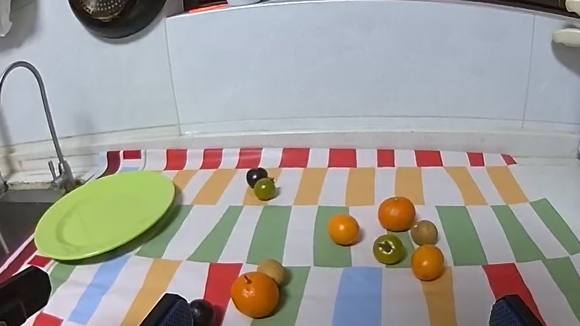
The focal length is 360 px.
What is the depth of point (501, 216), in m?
0.421
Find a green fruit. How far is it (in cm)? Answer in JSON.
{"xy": [389, 250], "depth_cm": 34.5}
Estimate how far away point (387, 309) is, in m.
0.302
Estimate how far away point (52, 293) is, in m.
0.296
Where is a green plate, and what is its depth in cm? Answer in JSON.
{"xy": [107, 212], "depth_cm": 43.9}
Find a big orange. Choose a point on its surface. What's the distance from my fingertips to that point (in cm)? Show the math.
Where the fingertips would meet: at (344, 288), depth ≈ 12.9 cm
Big orange: at (395, 212), depth ≈ 39.2 cm
Forward = object depth − fingertip depth = 39.2 − 12.9 = 26.3 cm
Right of the fingertips ≈ 5.8 cm
Down from the fingertips ≈ -1.1 cm
Straight-line distance = √(forward² + right² + down²) = √(26.3² + 5.8² + (-1.1)²) = 27.0 cm
